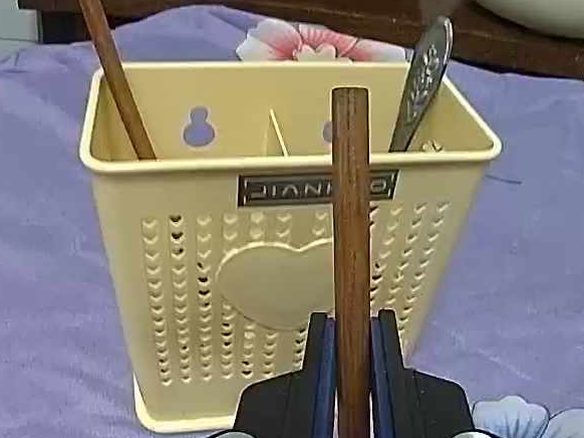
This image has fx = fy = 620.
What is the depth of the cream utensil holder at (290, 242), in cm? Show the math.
Physical size ≈ 13.4 cm
Edge pixels: (106, 258), (483, 176)
Apparent size = sqrt((483 - 106)^2 + (258 - 176)^2) = 386 px
Distance from the camera = focal length * physical size / apparent size = 620 * 13.4 / 386 = 21.5 cm
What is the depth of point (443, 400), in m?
0.09
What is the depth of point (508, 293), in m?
0.37
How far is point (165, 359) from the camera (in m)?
0.23
